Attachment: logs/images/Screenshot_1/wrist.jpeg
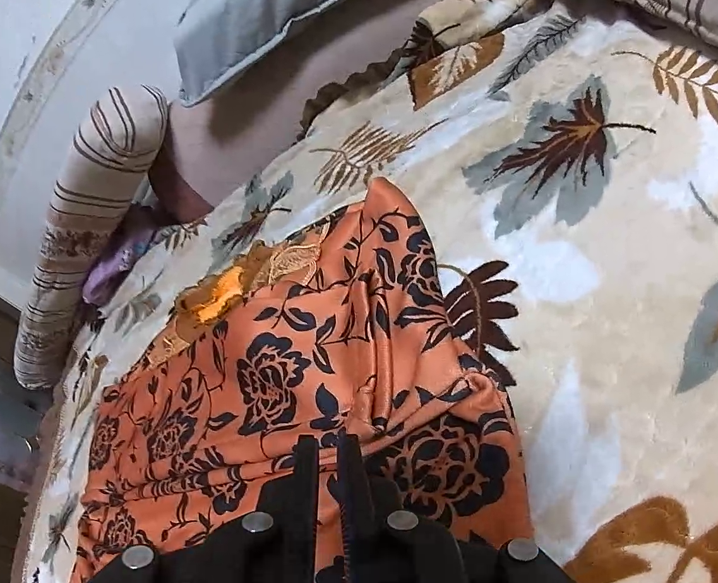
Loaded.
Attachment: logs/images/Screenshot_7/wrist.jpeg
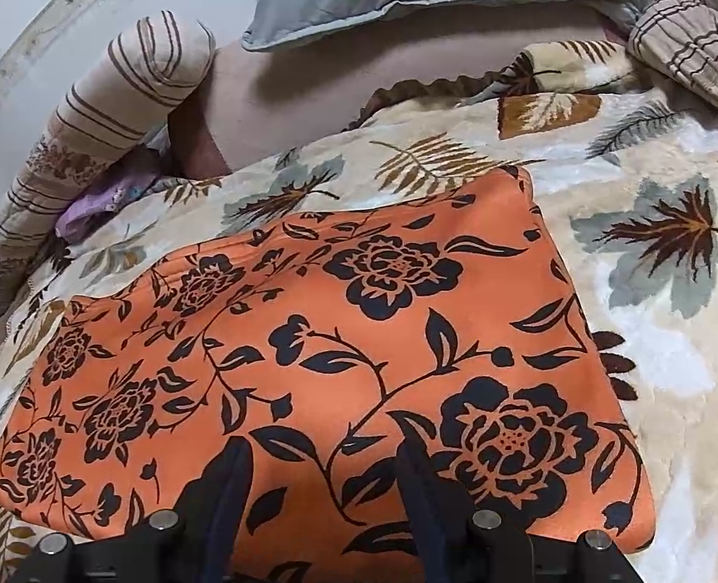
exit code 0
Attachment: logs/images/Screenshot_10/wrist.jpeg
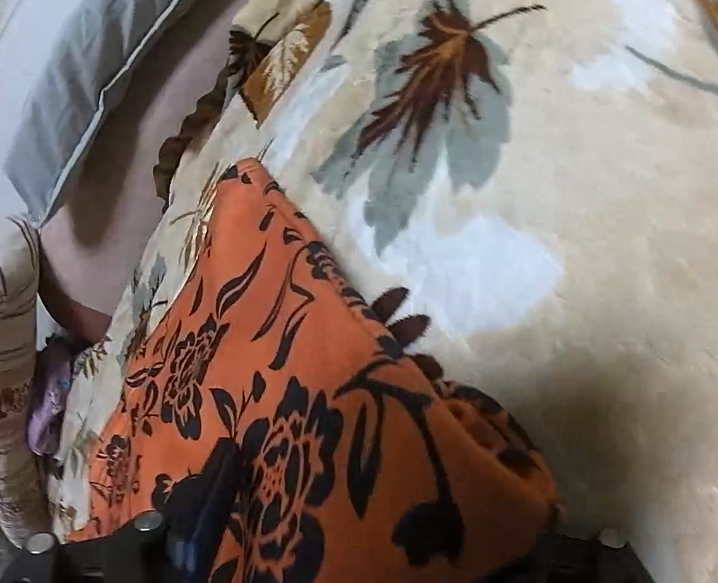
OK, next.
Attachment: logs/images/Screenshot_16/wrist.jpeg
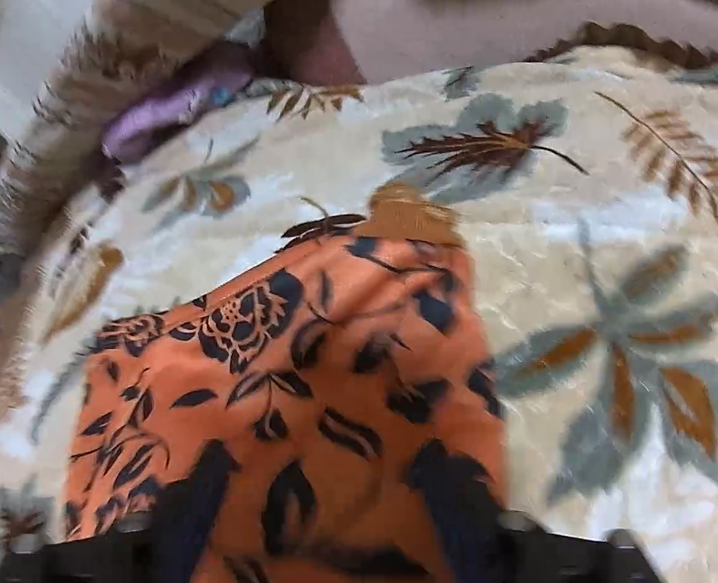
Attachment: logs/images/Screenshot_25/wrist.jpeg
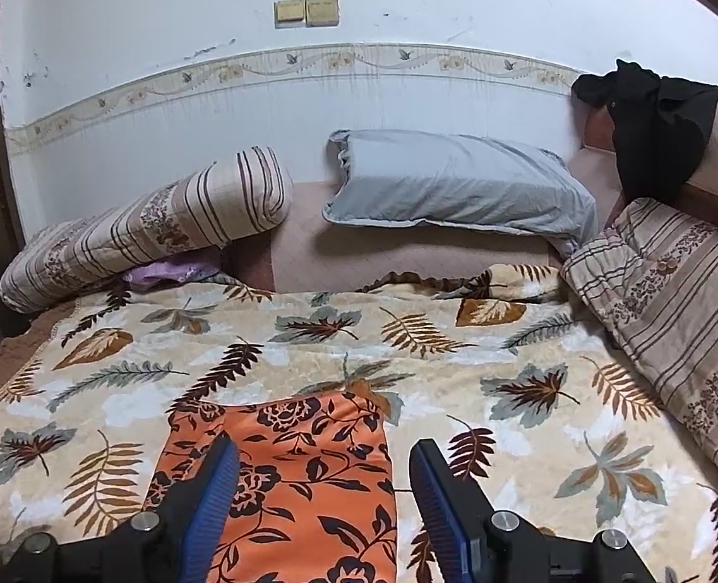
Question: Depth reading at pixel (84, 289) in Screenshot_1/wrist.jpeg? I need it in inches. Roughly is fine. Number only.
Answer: 25

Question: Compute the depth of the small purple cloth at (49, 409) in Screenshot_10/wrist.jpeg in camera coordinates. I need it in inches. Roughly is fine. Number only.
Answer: 19

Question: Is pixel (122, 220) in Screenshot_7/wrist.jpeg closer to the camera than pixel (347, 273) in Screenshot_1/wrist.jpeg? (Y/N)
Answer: N.

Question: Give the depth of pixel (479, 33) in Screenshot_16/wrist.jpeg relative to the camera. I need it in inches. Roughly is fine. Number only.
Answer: 13

